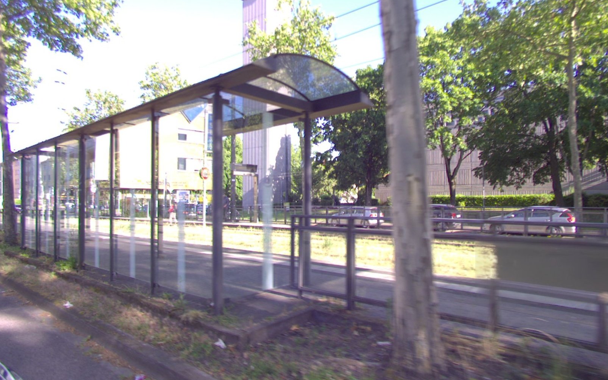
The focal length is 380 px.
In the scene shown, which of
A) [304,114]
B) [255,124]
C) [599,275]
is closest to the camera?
[304,114]

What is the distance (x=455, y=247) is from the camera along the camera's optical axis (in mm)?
11017

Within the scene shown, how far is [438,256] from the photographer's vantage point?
28.9ft

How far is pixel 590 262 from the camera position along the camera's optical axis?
8217 mm

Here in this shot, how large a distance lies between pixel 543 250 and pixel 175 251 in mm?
9249

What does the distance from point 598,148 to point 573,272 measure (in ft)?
88.2

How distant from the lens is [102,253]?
8718mm

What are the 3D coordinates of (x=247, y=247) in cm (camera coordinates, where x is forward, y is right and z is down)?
(1191, -177, 176)

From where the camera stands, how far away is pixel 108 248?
9.36 m

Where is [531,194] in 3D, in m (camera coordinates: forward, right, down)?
(43.46, 26.65, 0.49)

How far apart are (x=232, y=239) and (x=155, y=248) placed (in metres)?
5.01

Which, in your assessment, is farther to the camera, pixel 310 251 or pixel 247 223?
pixel 247 223

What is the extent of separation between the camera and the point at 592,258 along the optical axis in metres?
8.73

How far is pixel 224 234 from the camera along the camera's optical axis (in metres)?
16.8

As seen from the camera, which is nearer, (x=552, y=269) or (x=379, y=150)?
(x=552, y=269)

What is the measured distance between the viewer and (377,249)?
10509 mm

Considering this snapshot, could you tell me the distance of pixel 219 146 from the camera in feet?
12.8

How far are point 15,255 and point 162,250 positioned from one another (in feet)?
11.1

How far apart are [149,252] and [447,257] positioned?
6733mm

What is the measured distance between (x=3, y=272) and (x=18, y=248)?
2.84 meters

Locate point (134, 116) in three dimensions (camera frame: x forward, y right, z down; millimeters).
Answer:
(38525, -17001, -7200)

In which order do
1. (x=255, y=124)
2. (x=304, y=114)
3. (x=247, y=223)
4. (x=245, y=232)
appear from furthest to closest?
(x=247, y=223) → (x=245, y=232) → (x=255, y=124) → (x=304, y=114)

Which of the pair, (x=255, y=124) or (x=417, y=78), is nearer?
(x=417, y=78)
